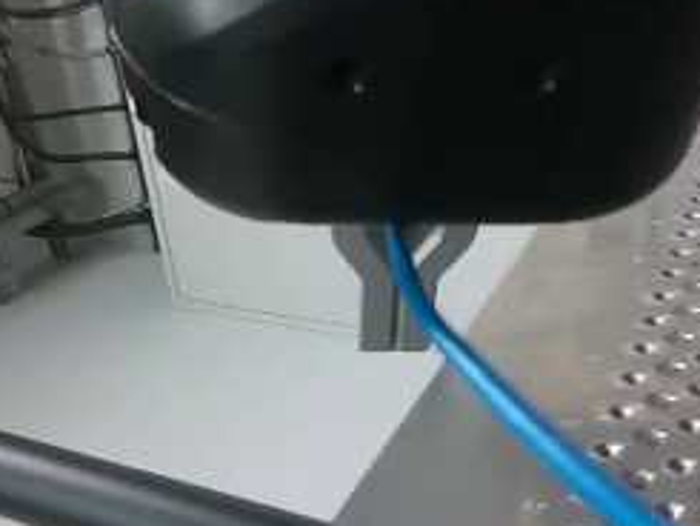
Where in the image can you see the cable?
[512, 421]

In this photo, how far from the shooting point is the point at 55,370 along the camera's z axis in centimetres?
161.8

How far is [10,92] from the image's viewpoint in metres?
1.879

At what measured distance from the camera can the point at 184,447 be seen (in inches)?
54.06

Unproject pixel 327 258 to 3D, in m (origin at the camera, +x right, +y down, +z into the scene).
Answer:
(-0.042, -0.008, 1.577)

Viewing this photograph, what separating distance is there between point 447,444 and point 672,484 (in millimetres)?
64

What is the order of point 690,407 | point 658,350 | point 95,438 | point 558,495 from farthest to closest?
point 95,438, point 658,350, point 690,407, point 558,495

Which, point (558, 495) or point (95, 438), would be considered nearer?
point (558, 495)

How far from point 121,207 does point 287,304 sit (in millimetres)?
595

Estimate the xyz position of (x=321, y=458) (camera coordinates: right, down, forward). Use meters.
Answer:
(-0.044, 0.301, 1.322)

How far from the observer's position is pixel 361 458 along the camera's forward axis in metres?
1.315

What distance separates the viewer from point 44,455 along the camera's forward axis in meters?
0.319

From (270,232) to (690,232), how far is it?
1.262 metres

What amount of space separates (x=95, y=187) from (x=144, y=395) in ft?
2.310

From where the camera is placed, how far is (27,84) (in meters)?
1.909

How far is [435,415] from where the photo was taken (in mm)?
277

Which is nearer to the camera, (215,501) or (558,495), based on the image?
(558,495)

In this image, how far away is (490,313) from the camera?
33.5 centimetres
